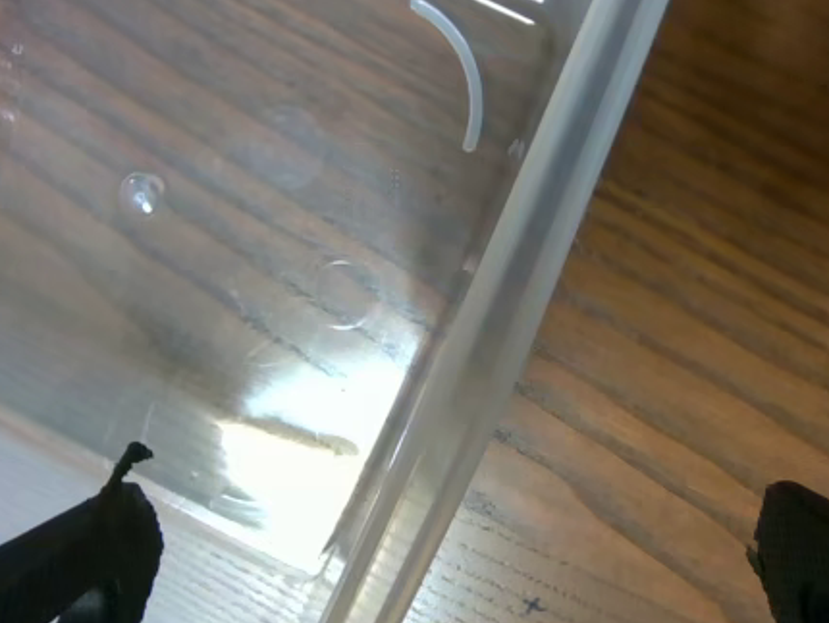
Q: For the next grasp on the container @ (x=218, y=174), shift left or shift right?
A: left
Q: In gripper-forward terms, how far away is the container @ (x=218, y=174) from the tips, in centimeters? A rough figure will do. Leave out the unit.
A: 9
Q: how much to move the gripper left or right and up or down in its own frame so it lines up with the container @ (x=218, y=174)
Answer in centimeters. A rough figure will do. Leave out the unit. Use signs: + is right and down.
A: [-6, -3]
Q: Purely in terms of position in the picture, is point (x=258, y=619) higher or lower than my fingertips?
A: lower
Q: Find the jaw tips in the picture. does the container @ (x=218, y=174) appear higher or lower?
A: higher
